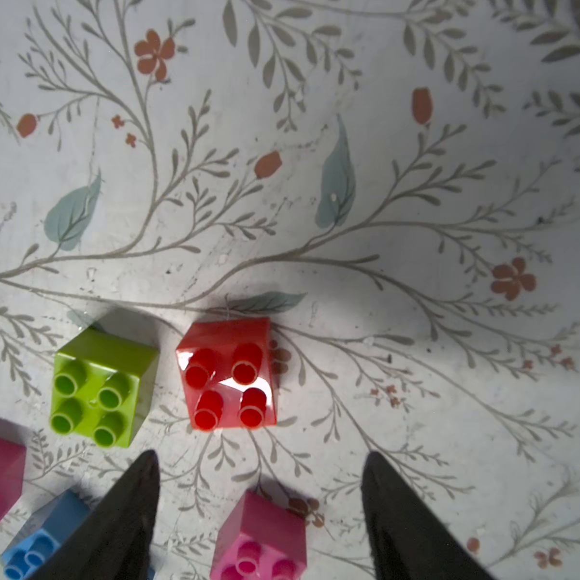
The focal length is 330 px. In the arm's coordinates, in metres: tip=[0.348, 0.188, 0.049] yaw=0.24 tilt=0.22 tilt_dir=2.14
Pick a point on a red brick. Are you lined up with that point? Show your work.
Red brick: pixel (226, 373)
Where the gripper would land: (270, 421)
Error right in the image ≈ -0.015 m
Error up in the image ≈ 0.017 m
Image right, in the arm's axes = (cos(yaw), sin(yaw)) = (cos(0.24), sin(0.24)) = (0.971, 0.238)
Image up, in the arm's axes = (-sin(yaw), cos(yaw)) = (-0.238, 0.971)
Move = error right × image right + error up × image up = -0.015 × (0.971, 0.238) + 0.017 × (-0.238, 0.971) = (-0.019, 0.013) m
Goal = tip + move = (0.348, 0.188) + (-0.019, 0.013) = (0.329, 0.201) m
Distance to move = √((-0.019)² + 0.013²) = 0.023 m
Lined up (within 0.02 m)? 0.023 ≥ 0.02, so no
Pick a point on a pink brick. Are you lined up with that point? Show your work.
Pink brick: pixel (260, 537)
Where the gripper would land: (270, 421)
Error right in the image ≈ -0.004 m
Error up in the image ≈ -0.057 m
Image right, in the arm's axes = (cos(yaw), sin(yaw)) = (cos(0.24), sin(0.24)) = (0.971, 0.238)
Image up, in the arm's axes = (-sin(yaw), cos(yaw)) = (-0.238, 0.971)
Move = error right × image right + error up × image up = -0.004 × (0.971, 0.238) + (-0.057) × (-0.238, 0.971) = (0.010, -0.056) m
Goal = tip + move = (0.348, 0.188) + (0.010, -0.056) = (0.358, 0.132) m
Distance to move = √(0.010² + (-0.056)²) = 0.057 m
Lined up (within 0.02 m)? 0.057 ≥ 0.02, so no
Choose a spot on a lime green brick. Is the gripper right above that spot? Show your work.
Lime green brick: pixel (101, 385)
Where the gripper would land: (270, 421)
Error right in the image ≈ -0.061 m
Error up in the image ≈ 0.010 m
Image right, in the arm's axes = (cos(yaw), sin(yaw)) = (cos(0.24), sin(0.24)) = (0.971, 0.238)
Image up, in the arm's axes = (-sin(yaw), cos(yaw)) = (-0.238, 0.971)
Move = error right × image right + error up × image up = -0.061 × (0.971, 0.238) + 0.010 × (-0.238, 0.971) = (-0.062, -0.005) m
Goal = tip + move = (0.348, 0.188) + (-0.062, -0.005) = (0.286, 0.183) m
Distance to move = √((-0.062)² + (-0.005)²) = 0.062 m
Lined up (within 0.02 m)? 0.062 ≥ 0.02, so no
